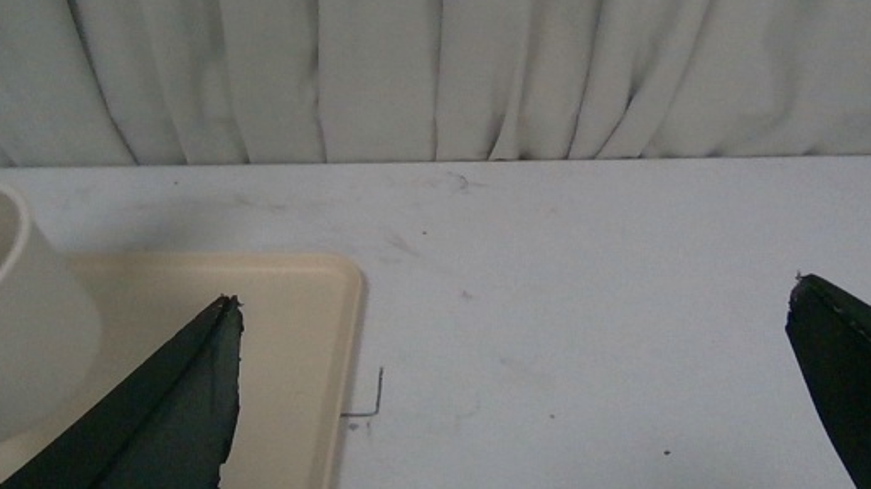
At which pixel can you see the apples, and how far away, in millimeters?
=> No apples visible
Does the photo show a plate?
=> Yes
